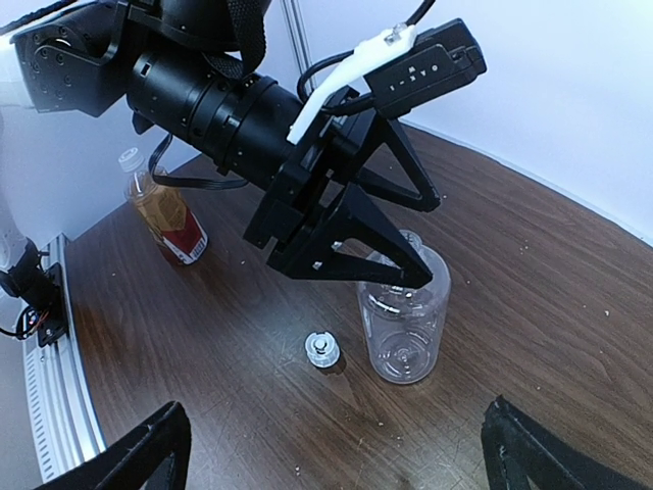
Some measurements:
So how far away from us is the point at (x=116, y=304) in this picture?
A) 18.0 inches
B) 6.5 inches
C) 3.9 inches
D) 10.8 inches
-> A
Please determine how far apart the point at (x=116, y=304) and the point at (x=168, y=74) are.
A) 16.9 inches
B) 29.2 inches
C) 9.8 inches
D) 50.3 inches
-> A
Need the camera-distance difference: the point at (x=526, y=284) minus the point at (x=213, y=112).
A) 4.1 inches
B) 8.0 inches
-> B
At what distance from the camera does the point at (x=538, y=125) appear?
A) 134.6 inches
B) 68.3 inches
C) 17.6 inches
D) 34.6 inches
-> C
